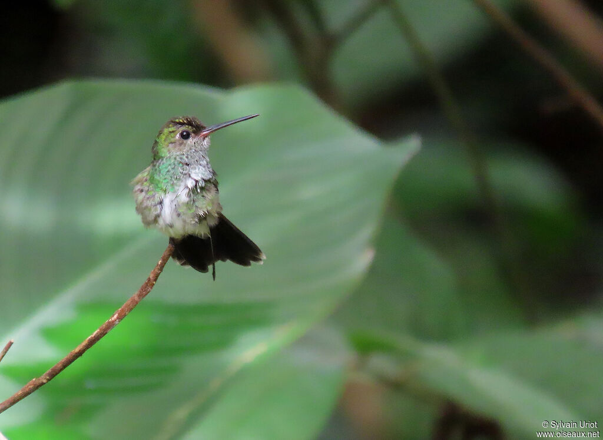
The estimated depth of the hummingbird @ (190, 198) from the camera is 31.1cm.
